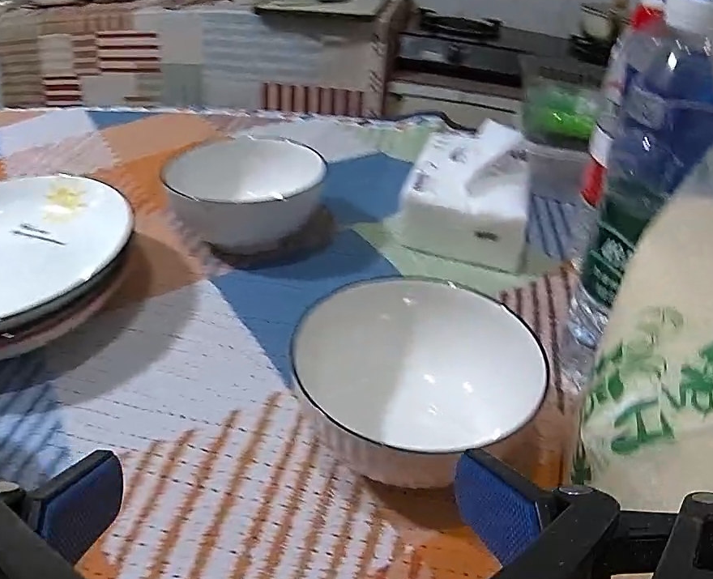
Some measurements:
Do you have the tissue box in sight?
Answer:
yes
